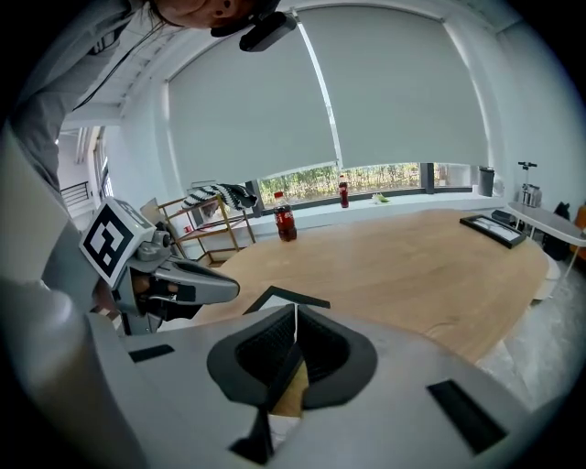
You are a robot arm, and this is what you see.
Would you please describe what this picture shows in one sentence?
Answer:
A wide-angle view over a gripper's dark jaws shows a table with a bottle of dark red liquid and dark-framed items on it, in a white room with large grey blinds, with part of a person visible at the top left.
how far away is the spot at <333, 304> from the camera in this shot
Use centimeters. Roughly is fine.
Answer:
20 centimetres
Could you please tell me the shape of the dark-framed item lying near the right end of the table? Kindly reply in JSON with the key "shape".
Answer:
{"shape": "rectangular"}
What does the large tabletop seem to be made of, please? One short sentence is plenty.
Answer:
It seems to be made of light-coloured wood.
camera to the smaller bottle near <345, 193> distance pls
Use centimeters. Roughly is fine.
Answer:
101 centimetres
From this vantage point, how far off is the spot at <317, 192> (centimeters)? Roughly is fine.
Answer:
135 centimetres
